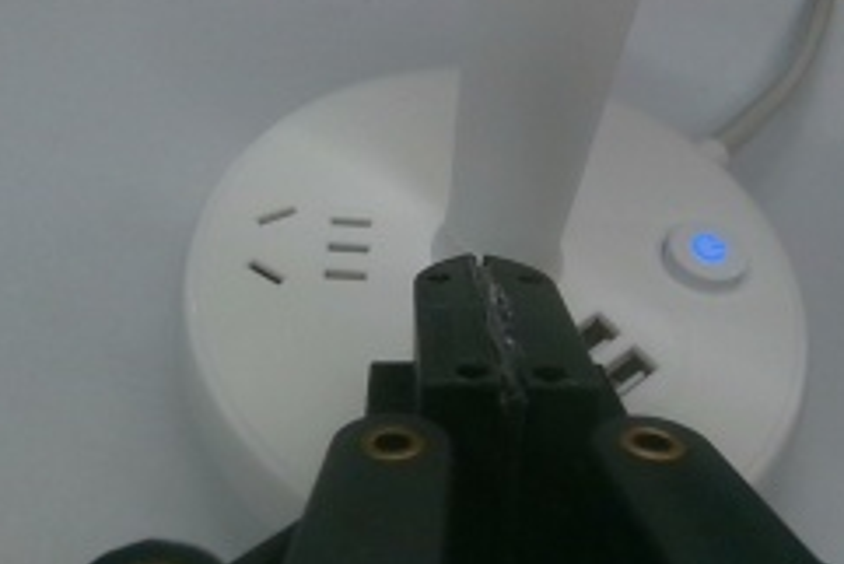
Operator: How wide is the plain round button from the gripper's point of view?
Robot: 0.015m
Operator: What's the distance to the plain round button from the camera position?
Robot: 0.142m
